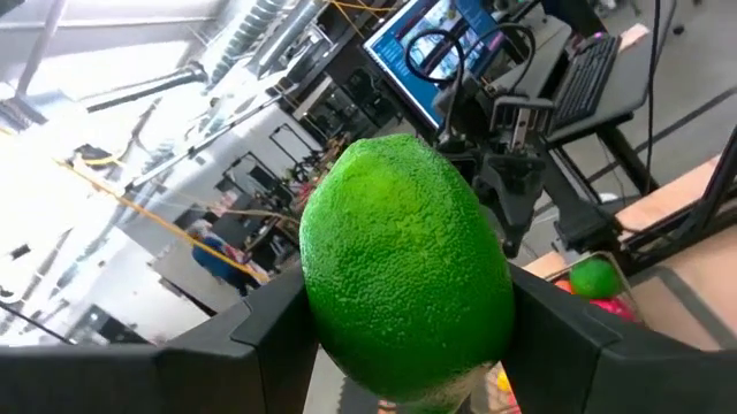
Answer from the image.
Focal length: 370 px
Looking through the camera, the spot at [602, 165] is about 239 centimetres away.
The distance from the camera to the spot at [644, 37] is 117 centimetres.
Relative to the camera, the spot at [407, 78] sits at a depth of 132 centimetres.
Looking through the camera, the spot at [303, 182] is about 552 centimetres away.
